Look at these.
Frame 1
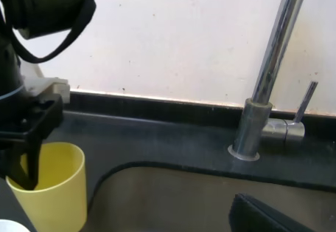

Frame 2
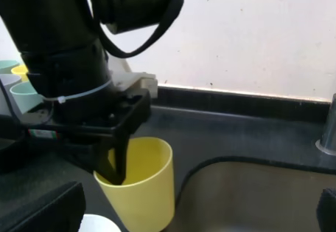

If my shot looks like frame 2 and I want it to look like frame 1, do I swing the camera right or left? right
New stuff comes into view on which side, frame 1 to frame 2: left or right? left
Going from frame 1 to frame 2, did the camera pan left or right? left
